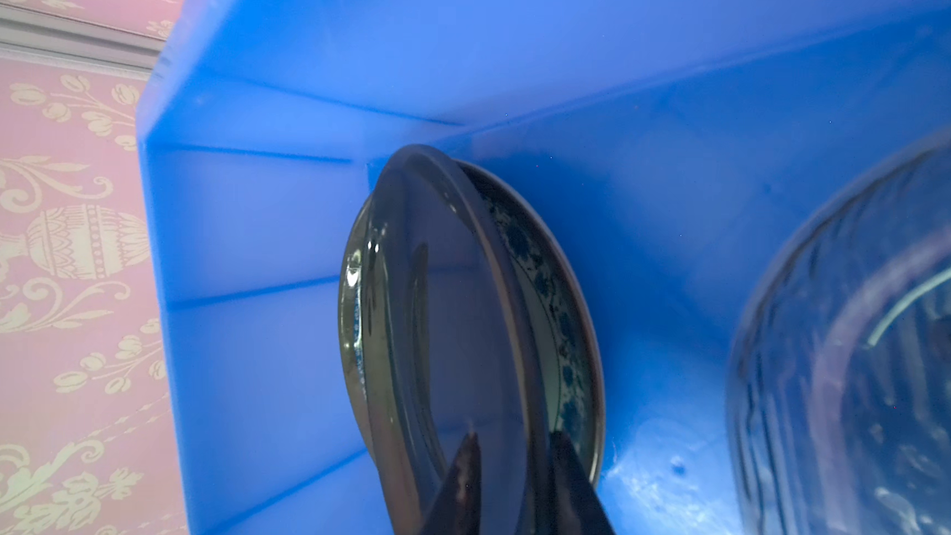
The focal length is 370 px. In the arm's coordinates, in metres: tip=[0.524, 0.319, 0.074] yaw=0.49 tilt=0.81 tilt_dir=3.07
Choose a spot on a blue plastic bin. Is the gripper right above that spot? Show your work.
Blue plastic bin: pixel (404, 16)
Where the gripper would land: (573, 405)
Error right in the image ≈ -0.001 m
Error up in the image ≈ 0.090 m
Image right, in the arm's axes = (cos(yaw), sin(yaw)) = (cos(0.49), sin(0.49)) = (0.882, 0.471)
Image up, in the arm's axes = (-sin(yaw), cos(yaw)) = (-0.471, 0.882)
Move = error right × image right + error up × image up = -0.001 × (0.882, 0.471) + 0.090 × (-0.471, 0.882) = (-0.043, 0.079) m
Target = tip + move = (0.524, 0.319) + (-0.043, 0.079) = (0.481, 0.398) m
Distance to move = √((-0.043)² + 0.079²) = 0.090 m
Lined up (within 0.02 m)? 0.090 ≥ 0.02, so no
